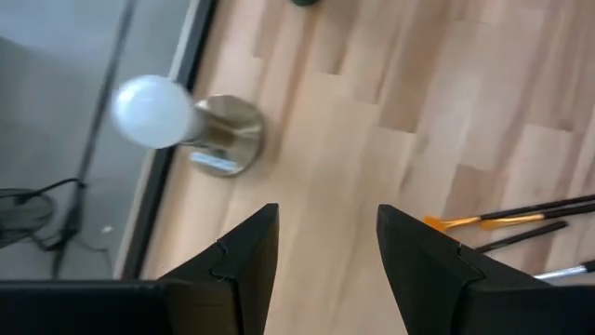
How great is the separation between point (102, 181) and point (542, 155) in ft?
5.913

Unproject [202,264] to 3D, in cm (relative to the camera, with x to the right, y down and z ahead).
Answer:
(-2.1, 2.0, 6.5)

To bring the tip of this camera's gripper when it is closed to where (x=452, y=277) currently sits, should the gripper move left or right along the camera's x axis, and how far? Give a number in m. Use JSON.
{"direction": "right", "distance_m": 0.021}

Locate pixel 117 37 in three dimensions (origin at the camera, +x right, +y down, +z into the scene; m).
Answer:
(-0.994, -0.727, 1.628)

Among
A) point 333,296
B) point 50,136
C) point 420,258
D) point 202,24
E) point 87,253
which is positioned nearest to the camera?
point 420,258

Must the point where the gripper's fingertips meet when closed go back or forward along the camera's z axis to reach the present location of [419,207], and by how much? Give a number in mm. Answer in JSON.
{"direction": "forward", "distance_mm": 180}

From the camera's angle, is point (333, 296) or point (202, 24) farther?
point (202, 24)

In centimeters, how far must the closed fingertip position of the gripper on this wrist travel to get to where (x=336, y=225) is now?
21.0

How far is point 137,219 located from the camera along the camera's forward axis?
0.385m

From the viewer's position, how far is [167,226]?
1.254ft

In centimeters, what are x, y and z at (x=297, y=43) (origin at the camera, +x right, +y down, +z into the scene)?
(-0.2, -14.7, 34.6)

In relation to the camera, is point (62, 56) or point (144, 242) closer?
point (144, 242)

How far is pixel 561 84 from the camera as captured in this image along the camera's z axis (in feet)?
0.854

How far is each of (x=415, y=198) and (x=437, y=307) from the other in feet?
0.782

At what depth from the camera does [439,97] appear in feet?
0.958

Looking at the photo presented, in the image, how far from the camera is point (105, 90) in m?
1.619

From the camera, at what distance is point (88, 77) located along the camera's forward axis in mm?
1670

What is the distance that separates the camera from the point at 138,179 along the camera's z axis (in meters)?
1.493

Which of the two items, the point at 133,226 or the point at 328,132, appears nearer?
the point at 328,132

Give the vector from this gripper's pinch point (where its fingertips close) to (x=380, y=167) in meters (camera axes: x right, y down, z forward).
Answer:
(0.072, -0.023, 0.195)

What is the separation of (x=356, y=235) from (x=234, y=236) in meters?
0.245

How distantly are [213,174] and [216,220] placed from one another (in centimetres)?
5.7

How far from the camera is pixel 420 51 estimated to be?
0.301m

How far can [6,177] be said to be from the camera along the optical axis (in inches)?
71.23

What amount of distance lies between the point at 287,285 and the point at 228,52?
0.287 m

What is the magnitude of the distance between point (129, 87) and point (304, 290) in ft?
0.824

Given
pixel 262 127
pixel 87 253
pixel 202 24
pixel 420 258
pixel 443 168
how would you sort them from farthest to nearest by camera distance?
1. pixel 87 253
2. pixel 202 24
3. pixel 262 127
4. pixel 443 168
5. pixel 420 258
